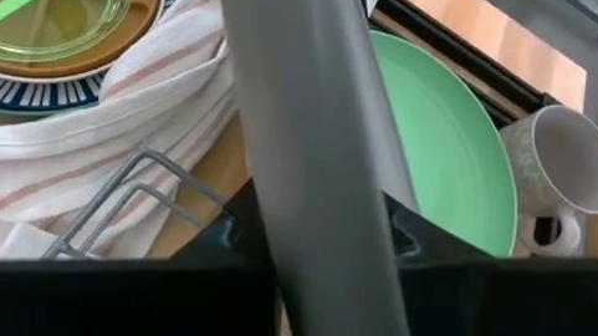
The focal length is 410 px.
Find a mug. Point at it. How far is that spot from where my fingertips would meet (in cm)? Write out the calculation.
Where the fingertips would meet: pixel (297, 182), depth ≈ 10.9 cm
Mug: pixel (565, 167), depth ≈ 40.5 cm
Forward = object depth − fingertip depth = 40.5 − 10.9 = 29.6 cm
Right of the fingertips ≈ 29.8 cm
Down from the fingertips ≈ 3.6 cm
Total distance = √(forward² + right² + down²) = √(29.6² + 29.8² + 3.6²) = 42.2 cm
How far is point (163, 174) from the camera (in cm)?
32.3
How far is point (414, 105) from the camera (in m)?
0.40
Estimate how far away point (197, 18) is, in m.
0.34
